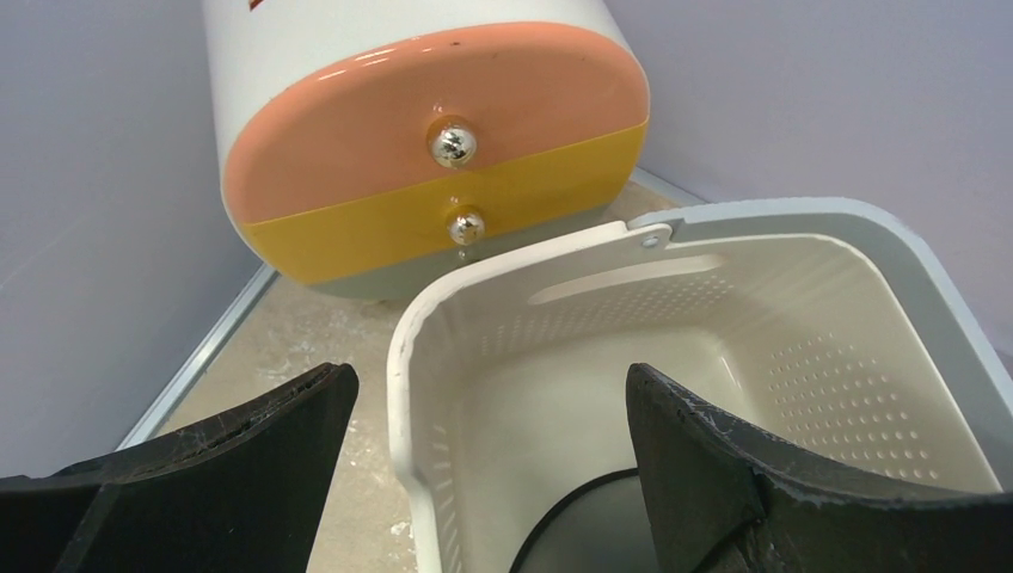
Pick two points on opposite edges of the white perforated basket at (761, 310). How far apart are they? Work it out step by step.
True size ~ 26.5 cm
Edges: (389, 423), (976, 327)
Size in pixels = sqrt((976 - 389)**2 + (423 - 327)**2) = 595 px
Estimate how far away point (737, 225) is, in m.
0.251
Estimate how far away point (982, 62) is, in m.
0.281
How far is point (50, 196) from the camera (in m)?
0.286
